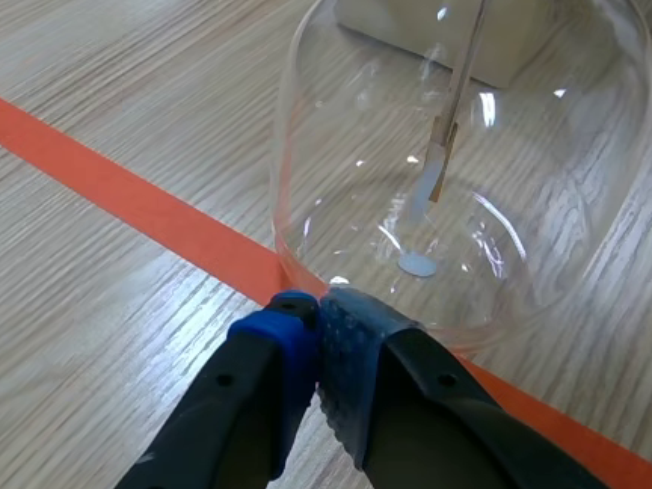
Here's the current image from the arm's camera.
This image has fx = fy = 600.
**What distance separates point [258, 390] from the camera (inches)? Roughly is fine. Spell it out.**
Four inches.

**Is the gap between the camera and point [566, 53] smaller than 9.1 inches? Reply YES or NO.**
NO.

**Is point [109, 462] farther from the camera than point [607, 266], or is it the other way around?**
Point [607, 266].

